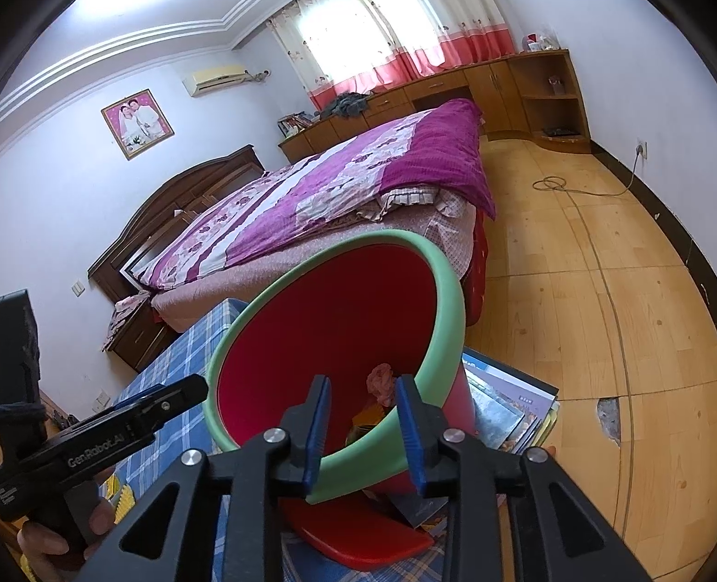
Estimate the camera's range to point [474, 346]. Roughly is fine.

80 cm

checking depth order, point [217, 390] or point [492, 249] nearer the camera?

Point [217, 390]

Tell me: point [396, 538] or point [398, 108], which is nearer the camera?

Point [396, 538]

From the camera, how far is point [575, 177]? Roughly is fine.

122 cm

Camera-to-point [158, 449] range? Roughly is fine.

24 cm

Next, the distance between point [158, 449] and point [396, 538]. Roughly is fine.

29 cm

